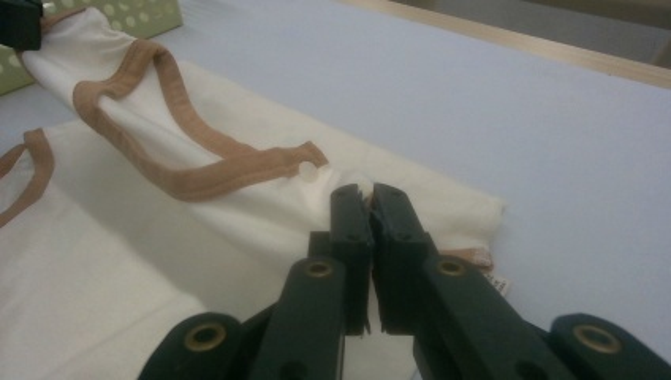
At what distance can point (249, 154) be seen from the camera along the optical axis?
0.484ft

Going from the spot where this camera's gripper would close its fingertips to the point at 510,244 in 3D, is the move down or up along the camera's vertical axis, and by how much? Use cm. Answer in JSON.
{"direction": "down", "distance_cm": 2.3}

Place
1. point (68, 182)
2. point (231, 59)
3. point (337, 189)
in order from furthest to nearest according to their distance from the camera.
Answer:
point (231, 59) → point (68, 182) → point (337, 189)

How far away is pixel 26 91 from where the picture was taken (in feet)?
0.986

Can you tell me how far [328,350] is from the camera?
4.9 cm

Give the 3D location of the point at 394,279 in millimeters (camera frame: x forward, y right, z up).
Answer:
(77, 13, -20)

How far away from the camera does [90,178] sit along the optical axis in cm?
22.5

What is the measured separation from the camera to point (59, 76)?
0.170 m

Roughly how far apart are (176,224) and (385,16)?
0.337m

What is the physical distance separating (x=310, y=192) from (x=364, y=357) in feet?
0.252

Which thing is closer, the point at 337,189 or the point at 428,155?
the point at 337,189

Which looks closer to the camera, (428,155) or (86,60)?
(86,60)

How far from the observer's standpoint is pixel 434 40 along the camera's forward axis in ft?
1.180

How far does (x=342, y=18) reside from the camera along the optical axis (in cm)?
40.1

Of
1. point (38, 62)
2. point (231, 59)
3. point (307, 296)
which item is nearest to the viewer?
point (307, 296)

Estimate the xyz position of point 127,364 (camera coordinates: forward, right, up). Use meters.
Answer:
(0.148, -0.090, -0.076)

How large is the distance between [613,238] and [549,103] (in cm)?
13.3

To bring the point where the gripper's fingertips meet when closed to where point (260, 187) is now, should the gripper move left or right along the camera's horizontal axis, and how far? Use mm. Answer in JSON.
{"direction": "left", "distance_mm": 39}

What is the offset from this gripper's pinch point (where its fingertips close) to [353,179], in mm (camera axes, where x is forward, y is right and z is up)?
(16, -2, 11)

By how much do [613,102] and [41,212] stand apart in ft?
1.374

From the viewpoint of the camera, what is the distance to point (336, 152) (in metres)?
0.237

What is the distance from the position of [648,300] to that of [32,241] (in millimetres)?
323

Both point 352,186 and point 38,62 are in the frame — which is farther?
point 38,62

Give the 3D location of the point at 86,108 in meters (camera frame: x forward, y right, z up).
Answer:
(0.167, -0.122, 0.040)

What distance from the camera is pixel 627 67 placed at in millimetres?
359

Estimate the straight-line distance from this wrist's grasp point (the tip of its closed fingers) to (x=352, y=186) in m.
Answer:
0.009

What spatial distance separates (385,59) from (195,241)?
0.796 feet
